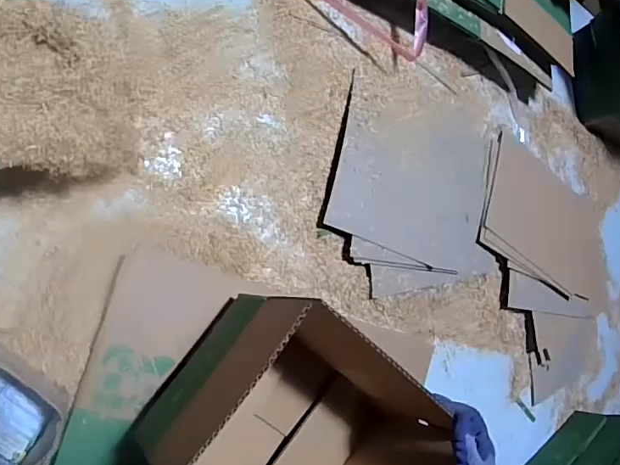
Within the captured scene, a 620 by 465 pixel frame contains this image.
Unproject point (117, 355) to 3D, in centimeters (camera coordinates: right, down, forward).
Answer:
(-19.9, 13.5, 52.2)

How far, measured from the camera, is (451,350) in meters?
0.746

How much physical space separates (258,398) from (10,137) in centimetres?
38.3

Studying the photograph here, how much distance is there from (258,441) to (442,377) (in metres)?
0.301

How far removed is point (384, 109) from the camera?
718 millimetres

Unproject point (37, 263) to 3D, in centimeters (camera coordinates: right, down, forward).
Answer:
(-30.0, 3.7, 52.2)

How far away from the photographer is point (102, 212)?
559mm

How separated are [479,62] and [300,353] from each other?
1.935 ft

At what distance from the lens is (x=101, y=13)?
0.581m

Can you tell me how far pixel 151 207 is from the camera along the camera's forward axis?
585mm

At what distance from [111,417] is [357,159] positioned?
1.433 feet

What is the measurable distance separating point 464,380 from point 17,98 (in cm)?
71.0

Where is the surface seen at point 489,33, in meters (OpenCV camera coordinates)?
(0.315, -0.300, 0.771)

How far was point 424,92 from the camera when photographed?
0.776 metres

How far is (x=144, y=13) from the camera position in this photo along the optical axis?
612 millimetres

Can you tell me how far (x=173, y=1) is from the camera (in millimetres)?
633

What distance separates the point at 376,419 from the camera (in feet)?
2.052
